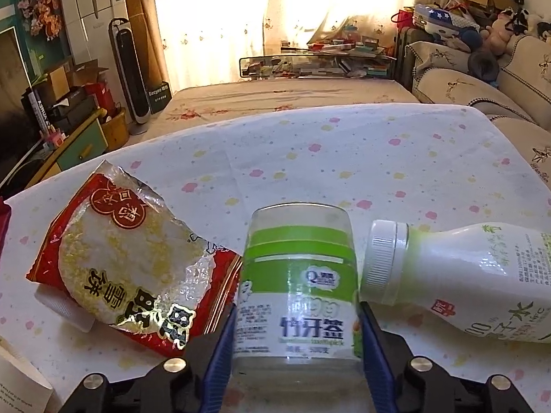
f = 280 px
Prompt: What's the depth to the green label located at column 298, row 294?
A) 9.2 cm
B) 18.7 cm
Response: A

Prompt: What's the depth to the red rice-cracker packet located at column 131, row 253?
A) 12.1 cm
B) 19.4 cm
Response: A

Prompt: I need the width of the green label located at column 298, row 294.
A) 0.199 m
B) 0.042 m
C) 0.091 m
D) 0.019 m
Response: B

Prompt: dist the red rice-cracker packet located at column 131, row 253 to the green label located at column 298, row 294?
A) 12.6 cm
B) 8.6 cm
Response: B

